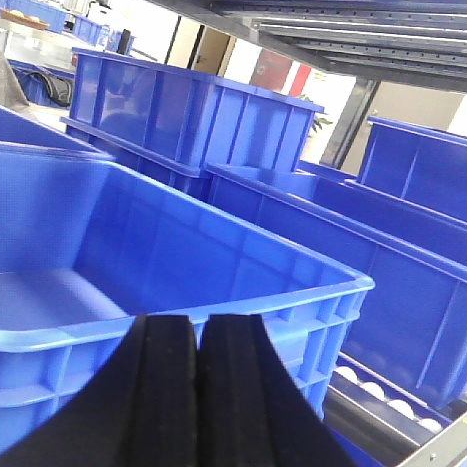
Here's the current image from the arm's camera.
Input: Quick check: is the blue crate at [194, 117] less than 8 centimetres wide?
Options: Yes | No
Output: No
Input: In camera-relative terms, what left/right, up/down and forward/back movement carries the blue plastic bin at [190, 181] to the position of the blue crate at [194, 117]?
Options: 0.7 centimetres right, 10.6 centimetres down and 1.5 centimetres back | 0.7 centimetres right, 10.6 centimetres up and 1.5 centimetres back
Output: 0.7 centimetres right, 10.6 centimetres up and 1.5 centimetres back
